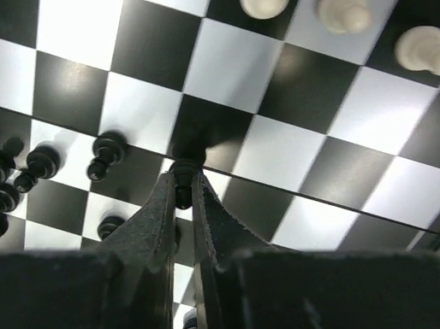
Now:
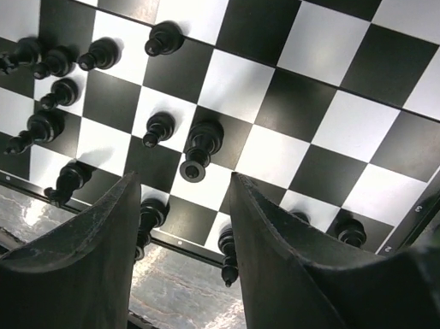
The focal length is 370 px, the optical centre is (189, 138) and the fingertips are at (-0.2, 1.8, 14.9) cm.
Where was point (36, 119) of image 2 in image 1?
out of view
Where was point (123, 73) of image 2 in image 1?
[68, 180]
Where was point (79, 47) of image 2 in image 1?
[16, 153]
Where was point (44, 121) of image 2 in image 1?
out of view
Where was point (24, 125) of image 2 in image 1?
out of view
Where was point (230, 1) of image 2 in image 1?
[180, 112]
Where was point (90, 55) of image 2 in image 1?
[26, 175]
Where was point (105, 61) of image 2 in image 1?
[46, 173]
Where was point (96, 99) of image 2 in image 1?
[40, 202]
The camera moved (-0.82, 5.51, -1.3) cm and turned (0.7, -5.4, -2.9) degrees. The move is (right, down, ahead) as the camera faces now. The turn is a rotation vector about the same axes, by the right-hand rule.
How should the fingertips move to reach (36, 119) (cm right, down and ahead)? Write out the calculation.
Match in image 1: out of view, so can't triangulate
Depth: about 21.8 cm
Right of the camera = (x - centre x) * depth / focal length = (36 - 189) * 21.8 / 370 = -9.0 cm
Down from the camera = (y - centre y) * depth / focal length = (119 - 138) * 21.8 / 370 = -1.1 cm
From the fingertips = (right, down, depth) - fingertips = (-9.0, -1.1, 21.8) - (-0.2, 1.8, 14.9) = (-8.8, -2.9, 6.9) cm
Between the fingers? no
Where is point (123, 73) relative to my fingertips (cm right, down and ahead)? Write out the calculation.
Match in image 1: (68, 180)
Lens distortion: small
Corrected for the turn = (68, 180) rotated by (-0.7, 5.4, 2.9) degrees = (103, 178)
Parallax in y = 178 - 73 = 105 px
Pixels from centre = 178 - 138 = 40 px
Depth = (focal length * move down - pixels from centre * move ahead) / parallax = (370 * 5.51 - 40 * (-1.3)) / 105 = (2038.7 - (-52)) / 105 = 2090.7 / 105 = 19.9 cm
Right of the camera = (x - centre x) * depth / focal length = (123 - 189) * 19.9 / 370 = -3.5 cm
Down from the camera = (y - centre y) * depth / focal length = (73 - 138) * 19.9 / 370 = -3.5 cm
From the fingertips = (right, down, depth) - fingertips = (-3.5, -3.5, 19.9) - (-0.2, 1.8, 14.9) = (-3.3, -5.3, 5.0) cm
Between the fingers? no
